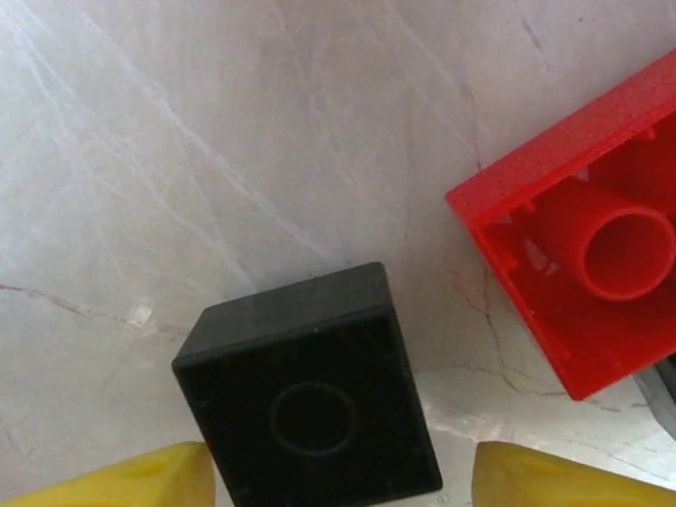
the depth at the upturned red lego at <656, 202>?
Maybe 0.072 m.
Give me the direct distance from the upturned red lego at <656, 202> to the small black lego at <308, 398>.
About 0.056 m, straight-line.
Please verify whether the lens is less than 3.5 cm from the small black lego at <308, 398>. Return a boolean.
False
